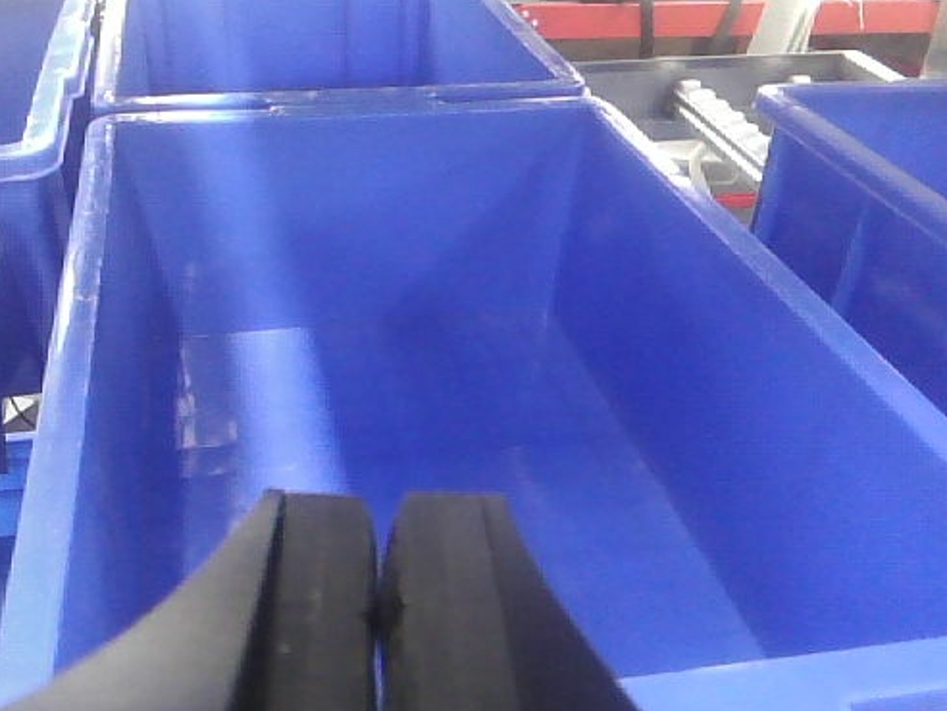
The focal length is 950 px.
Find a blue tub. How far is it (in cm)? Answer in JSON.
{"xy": [237, 26], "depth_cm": 107.5}
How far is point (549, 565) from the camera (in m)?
0.530
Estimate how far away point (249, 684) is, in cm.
8.0
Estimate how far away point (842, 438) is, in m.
0.419
